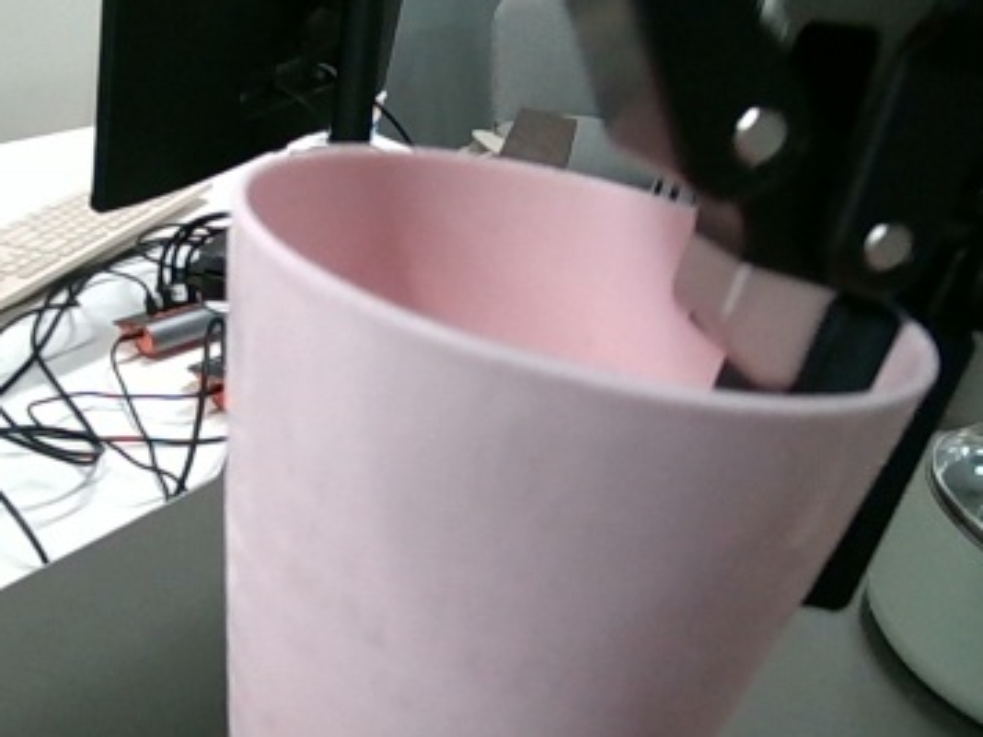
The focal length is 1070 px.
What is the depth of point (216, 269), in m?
1.07
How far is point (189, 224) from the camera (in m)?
1.16
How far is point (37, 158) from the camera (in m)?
1.34
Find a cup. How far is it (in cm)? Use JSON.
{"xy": [523, 553], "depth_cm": 10.4}
